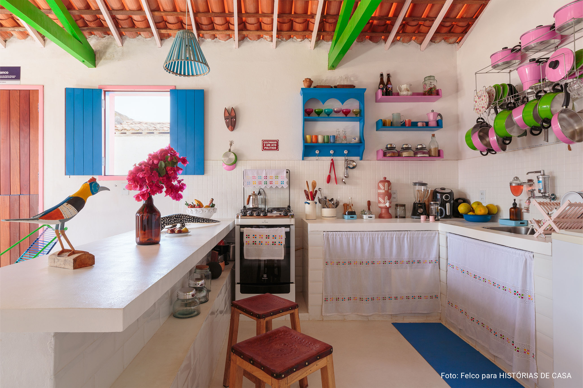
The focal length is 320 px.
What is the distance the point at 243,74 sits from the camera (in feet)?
12.7

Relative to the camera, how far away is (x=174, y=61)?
2.47 metres

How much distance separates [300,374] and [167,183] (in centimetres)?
118

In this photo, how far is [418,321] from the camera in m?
3.14

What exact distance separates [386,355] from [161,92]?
3692 millimetres

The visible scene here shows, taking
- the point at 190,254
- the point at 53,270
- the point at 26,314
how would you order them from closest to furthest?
the point at 26,314, the point at 53,270, the point at 190,254

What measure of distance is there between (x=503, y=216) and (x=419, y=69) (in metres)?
1.98

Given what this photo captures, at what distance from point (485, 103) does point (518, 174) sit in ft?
2.31

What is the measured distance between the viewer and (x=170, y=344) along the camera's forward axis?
4.90ft

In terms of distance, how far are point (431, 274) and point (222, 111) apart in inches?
114

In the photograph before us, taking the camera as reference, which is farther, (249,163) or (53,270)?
(249,163)

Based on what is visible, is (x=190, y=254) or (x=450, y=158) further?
(x=450, y=158)

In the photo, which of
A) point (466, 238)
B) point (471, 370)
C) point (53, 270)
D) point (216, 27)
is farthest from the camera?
point (216, 27)

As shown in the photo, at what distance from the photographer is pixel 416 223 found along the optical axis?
3160 millimetres

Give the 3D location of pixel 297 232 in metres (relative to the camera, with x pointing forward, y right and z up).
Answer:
(3.86, 0.07, -0.47)

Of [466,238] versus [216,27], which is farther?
[216,27]

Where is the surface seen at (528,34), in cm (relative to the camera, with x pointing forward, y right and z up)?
(240, 176, 119)

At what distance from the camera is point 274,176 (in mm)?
3811

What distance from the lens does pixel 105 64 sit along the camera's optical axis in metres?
3.81

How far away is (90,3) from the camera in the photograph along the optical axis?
3.37 m

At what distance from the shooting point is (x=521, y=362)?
2.05m

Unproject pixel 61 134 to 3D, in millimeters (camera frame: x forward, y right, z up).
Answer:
(3781, -2696, 699)

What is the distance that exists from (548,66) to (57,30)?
4.22 meters
